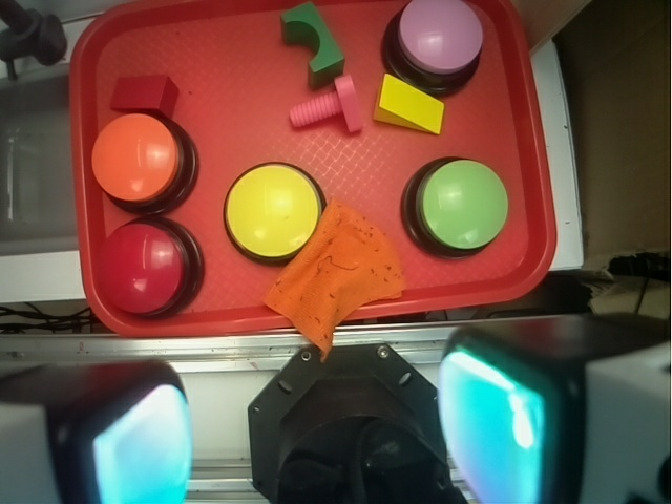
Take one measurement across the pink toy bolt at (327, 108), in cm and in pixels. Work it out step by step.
True span: about 5.7 cm
Edge pixels: (290, 117), (357, 102)
Span in pixels = sqrt((357 - 290)^2 + (117 - 102)^2) = 69 px
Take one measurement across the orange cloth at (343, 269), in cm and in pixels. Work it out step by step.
True span: about 10.4 cm
Edge pixels: (291, 322), (381, 232)
Span in pixels = sqrt((381 - 291)^2 + (322 - 232)^2) = 127 px
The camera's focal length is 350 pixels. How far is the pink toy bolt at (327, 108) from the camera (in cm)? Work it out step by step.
Depth = focal length * true span / span in pixels = 350 * 5.7 / 69 = 28.9 cm
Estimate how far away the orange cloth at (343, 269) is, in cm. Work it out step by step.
Depth = focal length * true span / span in pixels = 350 * 10.4 / 127 = 28.7 cm
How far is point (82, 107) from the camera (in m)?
0.296
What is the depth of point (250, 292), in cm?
30.1
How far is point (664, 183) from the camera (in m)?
0.239
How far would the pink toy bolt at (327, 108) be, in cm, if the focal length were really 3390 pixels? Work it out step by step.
Depth = focal length * true span / span in pixels = 3390 * 5.7 / 69 = 280.0 cm
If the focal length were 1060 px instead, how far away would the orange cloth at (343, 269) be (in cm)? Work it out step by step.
Depth = focal length * true span / span in pixels = 1060 * 10.4 / 127 = 86.8 cm
